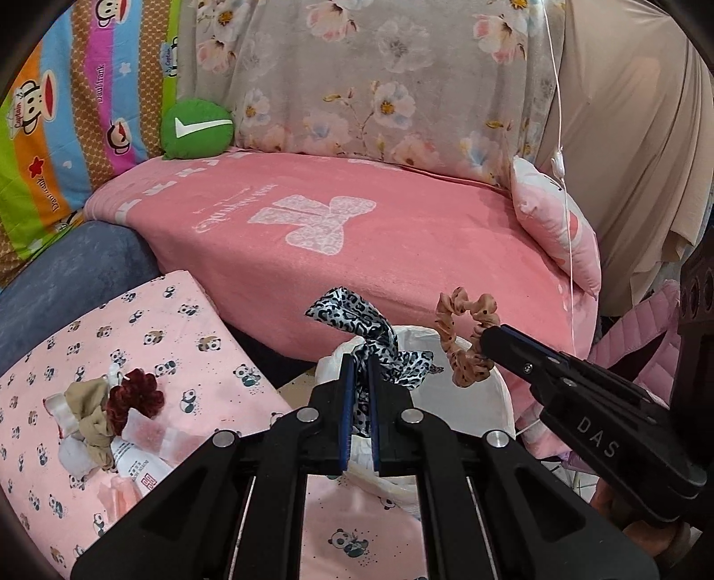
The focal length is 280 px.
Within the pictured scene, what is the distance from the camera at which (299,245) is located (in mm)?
462

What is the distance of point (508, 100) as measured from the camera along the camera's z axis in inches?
24.97

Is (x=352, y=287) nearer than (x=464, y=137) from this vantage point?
Yes

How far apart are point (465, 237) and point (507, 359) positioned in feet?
1.622

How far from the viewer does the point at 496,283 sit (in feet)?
1.515

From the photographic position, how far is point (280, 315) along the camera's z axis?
0.500 m

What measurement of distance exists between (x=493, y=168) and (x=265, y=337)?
89.9cm

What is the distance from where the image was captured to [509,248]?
56.5cm

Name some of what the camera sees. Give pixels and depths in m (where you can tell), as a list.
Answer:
- beige scrunchie (91, 415)
- pink blanket-covered couch (379, 249): 0.493 m
- dark red scrunchie (135, 393)
- pink pillow (554, 222): 0.533 m
- green cushion (196, 130): 0.850 m
- tan scrunchie (464, 335)

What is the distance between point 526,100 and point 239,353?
102.7 centimetres

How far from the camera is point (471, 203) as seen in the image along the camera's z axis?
73.3 centimetres

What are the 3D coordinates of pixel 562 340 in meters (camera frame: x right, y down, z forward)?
(0.346, 0.084, 0.384)

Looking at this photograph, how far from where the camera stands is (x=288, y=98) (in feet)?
2.733

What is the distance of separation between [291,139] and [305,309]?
849 millimetres

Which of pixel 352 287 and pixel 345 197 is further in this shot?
pixel 345 197

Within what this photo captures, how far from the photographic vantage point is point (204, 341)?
333mm

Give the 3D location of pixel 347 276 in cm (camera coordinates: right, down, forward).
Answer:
(-2.5, -2.6, 43.1)

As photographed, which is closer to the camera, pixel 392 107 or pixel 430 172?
pixel 392 107
